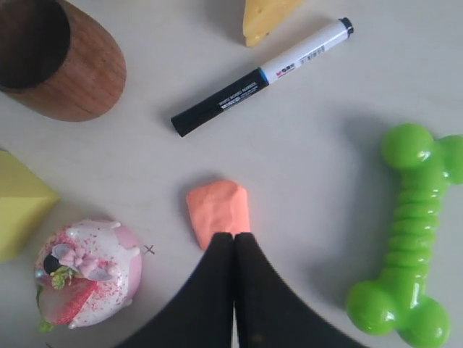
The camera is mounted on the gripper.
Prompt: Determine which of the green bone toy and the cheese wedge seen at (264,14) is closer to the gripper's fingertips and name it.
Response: green bone toy

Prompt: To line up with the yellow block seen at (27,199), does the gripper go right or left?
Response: left

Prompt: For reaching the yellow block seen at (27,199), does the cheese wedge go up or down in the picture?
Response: down

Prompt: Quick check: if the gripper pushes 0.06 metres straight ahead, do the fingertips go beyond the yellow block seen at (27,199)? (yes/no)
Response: No.

